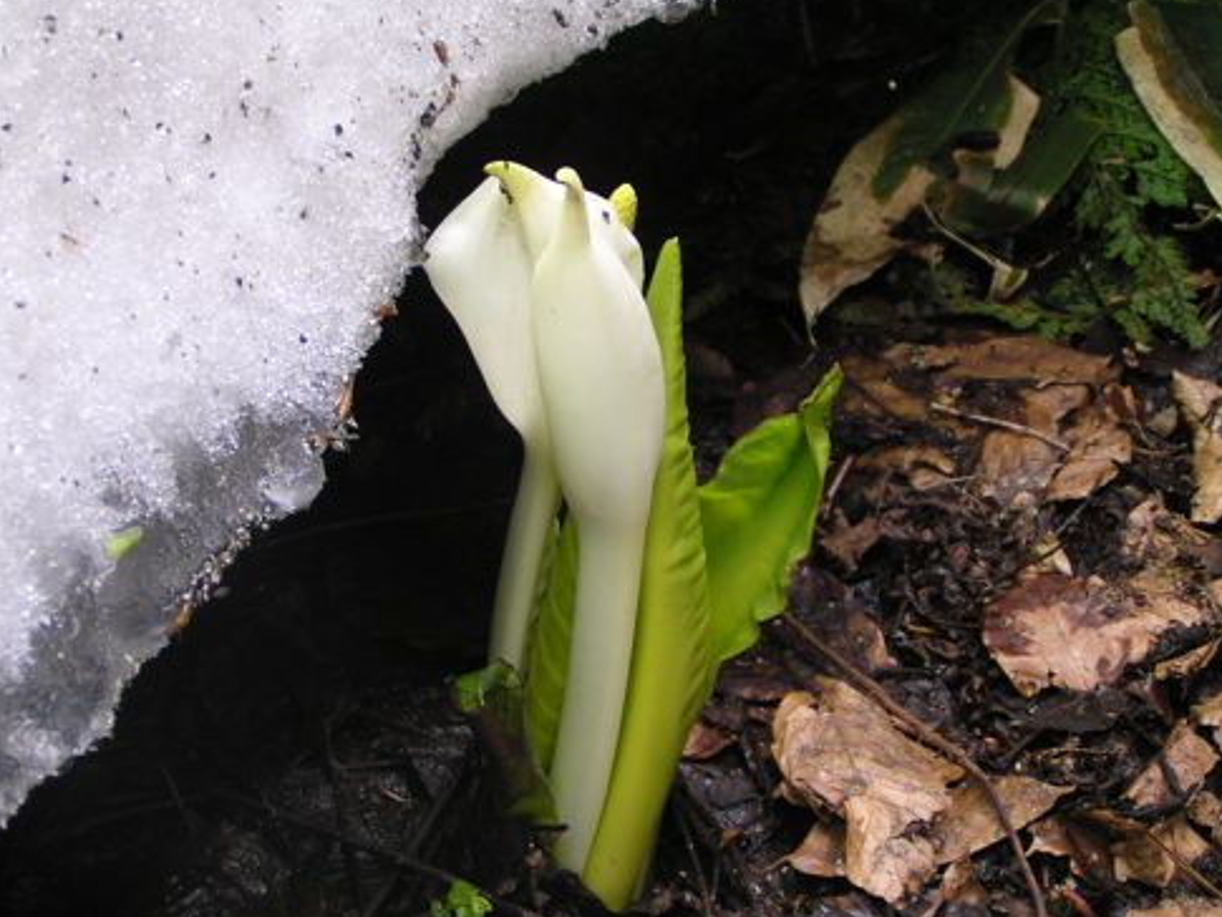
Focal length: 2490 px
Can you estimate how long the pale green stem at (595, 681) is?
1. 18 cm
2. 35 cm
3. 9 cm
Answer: 3
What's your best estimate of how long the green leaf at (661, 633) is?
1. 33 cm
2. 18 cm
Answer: 2
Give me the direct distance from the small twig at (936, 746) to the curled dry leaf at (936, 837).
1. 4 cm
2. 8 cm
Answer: 1
